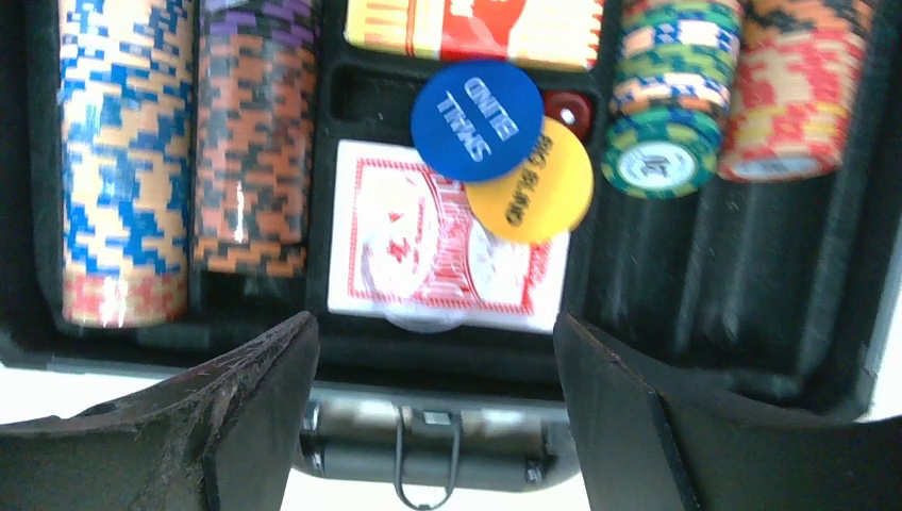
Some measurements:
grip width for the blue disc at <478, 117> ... 4.7 cm
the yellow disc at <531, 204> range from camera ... 17.2 cm
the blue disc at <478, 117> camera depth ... 16.4 cm
